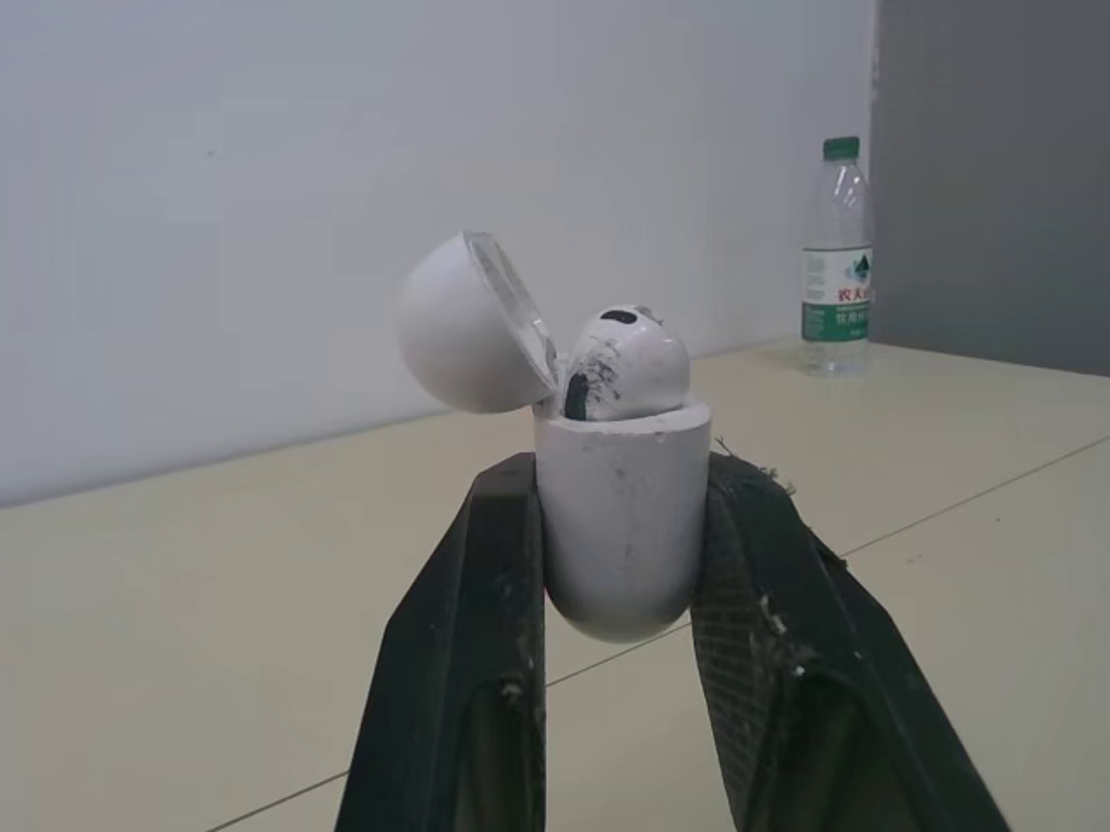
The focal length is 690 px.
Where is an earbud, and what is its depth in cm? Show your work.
Location: (626, 364)
Edges: (568, 363), (689, 363)
Size in pixels = 689 − 568 = 121 px
Actual size ≈ 1.4 cm
Distance from the camera = focal length × actual size / size in pixels = 690 × 1.4 / 121 = 8.0 cm
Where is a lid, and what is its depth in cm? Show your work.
Location: (472, 333)
Edges: (430, 254), (508, 409)
Size in pixels = √((508 − 430)² + (409 − 254)²) = 174 px
Actual size ≈ 1.9 cm
Distance from the camera = focal length × actual size / size in pixels = 690 × 1.9 / 174 = 7.5 cm
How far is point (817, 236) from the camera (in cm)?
67.2
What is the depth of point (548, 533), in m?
0.080
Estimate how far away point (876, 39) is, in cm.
83.9
